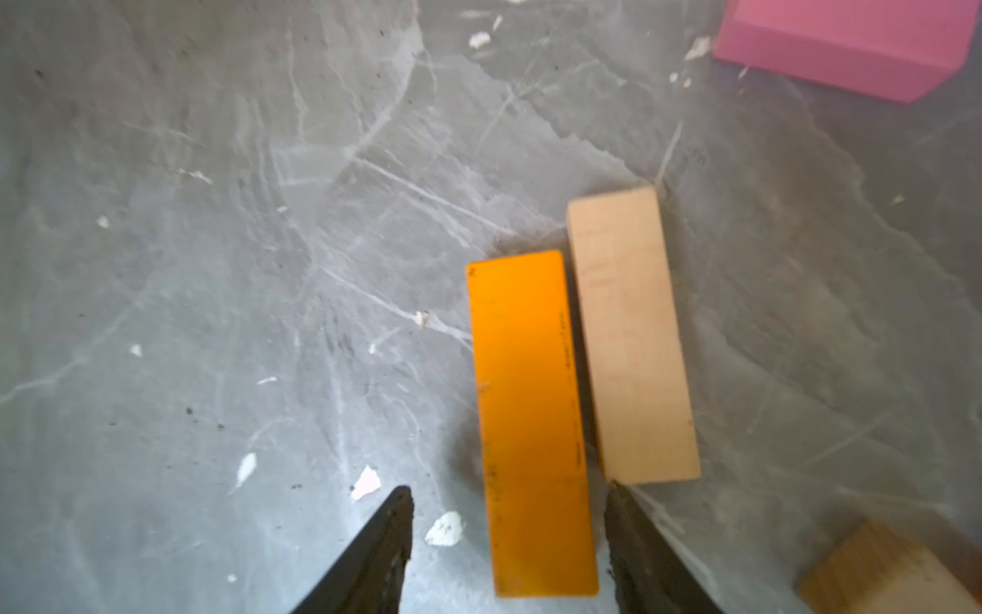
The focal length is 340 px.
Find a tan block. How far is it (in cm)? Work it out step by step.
Location: (631, 341)
Edge pixels: (585, 345), (679, 331)
Size in pixels = sqrt((679 - 585)**2 + (345 - 331)**2) = 95 px
Actual size ~ 2.5 cm
Depth = focal length * actual size / size in pixels = 340 * 2.5 / 95 = 8.9 cm
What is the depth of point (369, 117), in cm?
12.5
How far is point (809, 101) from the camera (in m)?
0.110
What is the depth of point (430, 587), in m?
0.108
